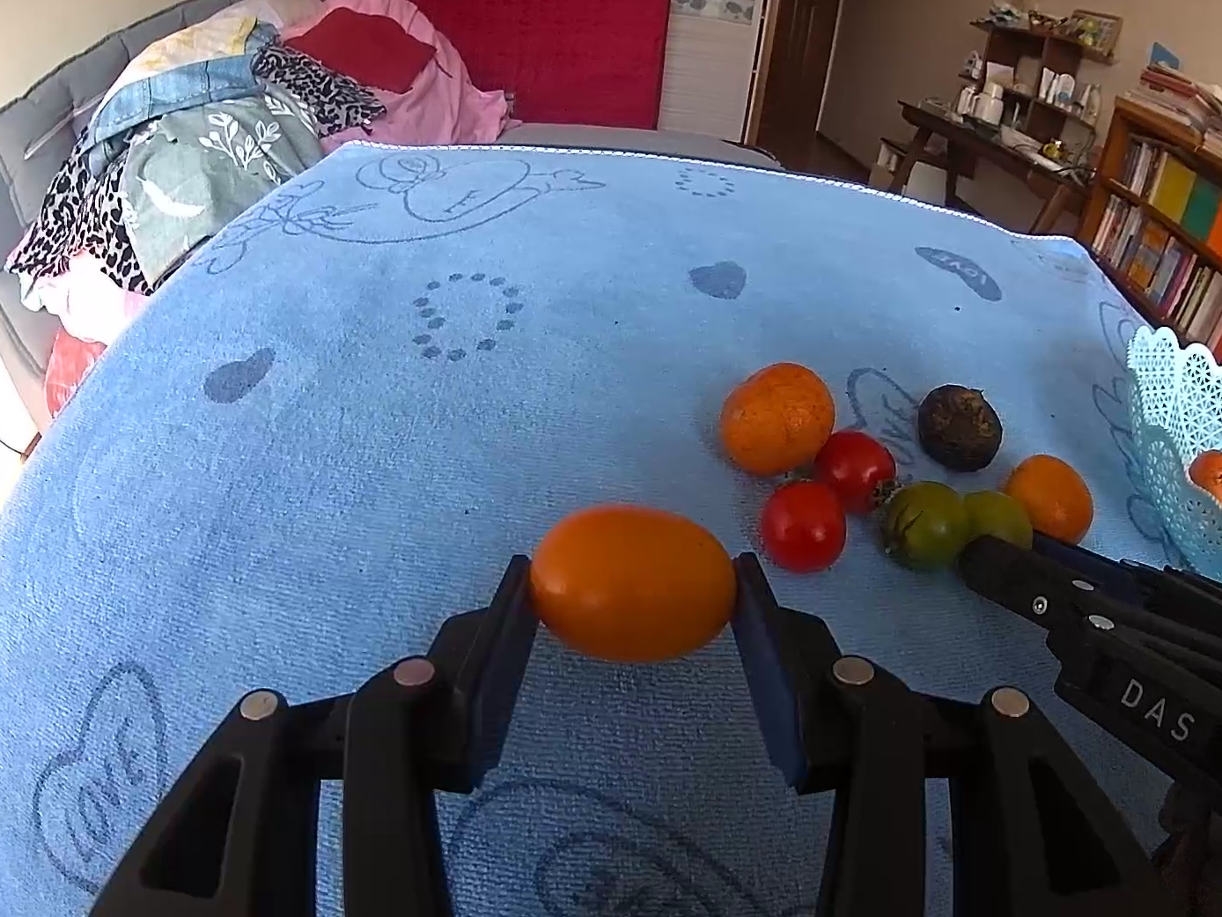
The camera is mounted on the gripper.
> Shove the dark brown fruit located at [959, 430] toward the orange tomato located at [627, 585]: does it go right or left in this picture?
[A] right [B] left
[B]
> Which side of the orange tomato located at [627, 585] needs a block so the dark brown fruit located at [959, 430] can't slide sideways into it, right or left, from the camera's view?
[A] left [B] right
[B]
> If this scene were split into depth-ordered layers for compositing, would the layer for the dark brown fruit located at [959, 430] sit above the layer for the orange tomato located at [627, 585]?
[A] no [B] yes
[A]
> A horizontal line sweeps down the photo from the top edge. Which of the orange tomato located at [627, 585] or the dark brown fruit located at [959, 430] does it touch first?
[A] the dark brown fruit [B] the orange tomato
[A]
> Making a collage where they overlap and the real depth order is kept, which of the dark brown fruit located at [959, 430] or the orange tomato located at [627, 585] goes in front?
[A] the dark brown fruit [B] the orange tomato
[B]
